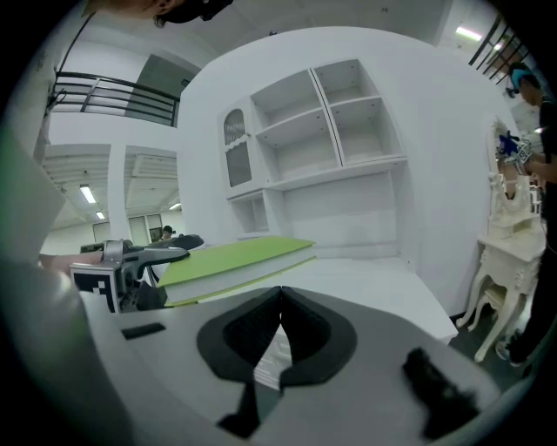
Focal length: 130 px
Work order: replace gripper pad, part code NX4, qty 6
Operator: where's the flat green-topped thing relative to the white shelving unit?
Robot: It's in front of the shelving unit, toward the left side of the white desk area.
Operator: Measure the straight-line distance from the point @ column 236, row 260 to point column 279, row 118. Use cm. Digits only.
Robot: 104.3
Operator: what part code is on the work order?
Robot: NX4
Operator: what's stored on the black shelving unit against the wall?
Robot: The shelving unit is white, and its open shelves look empty.
Operator: From the viewpoint of this shot, is the point @ column 236, row 260 under 12 cm away?
Robot: No.
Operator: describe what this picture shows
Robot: A fisheye wrist-camera view of a white desk with an empty white shelving unit above it, a flat green-topped object on the left, dark gripper fingers in front, and a person by an ornate white vanity table on the right.
